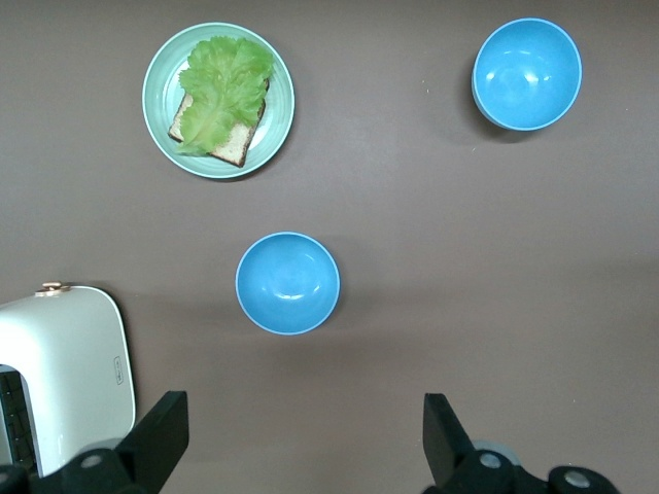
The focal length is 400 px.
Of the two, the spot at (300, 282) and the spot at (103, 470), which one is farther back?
spot at (300, 282)

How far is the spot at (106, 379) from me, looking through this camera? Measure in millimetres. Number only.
514

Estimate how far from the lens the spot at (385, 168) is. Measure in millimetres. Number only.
554

